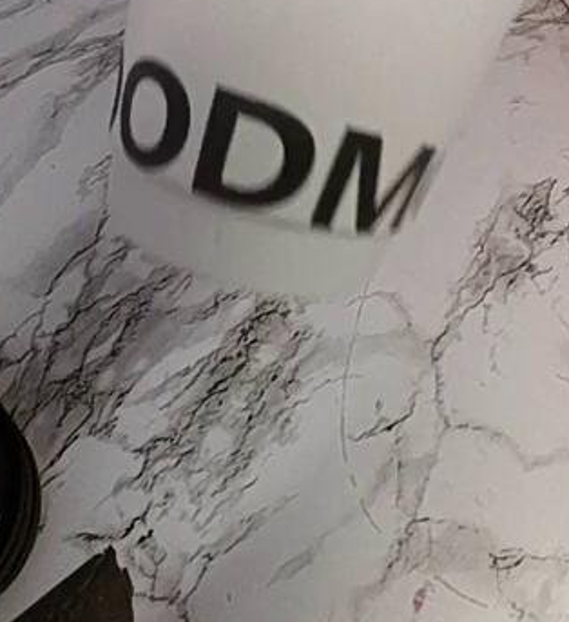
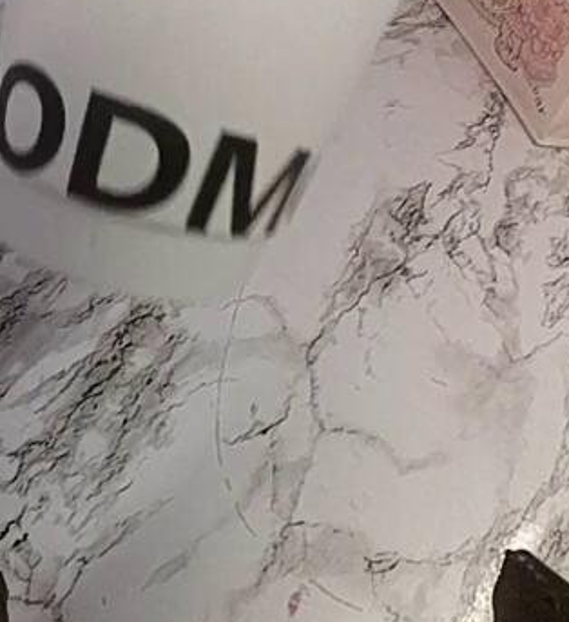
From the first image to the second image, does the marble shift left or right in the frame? left
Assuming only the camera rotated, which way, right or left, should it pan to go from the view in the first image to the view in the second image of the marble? right
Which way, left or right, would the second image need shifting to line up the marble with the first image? right
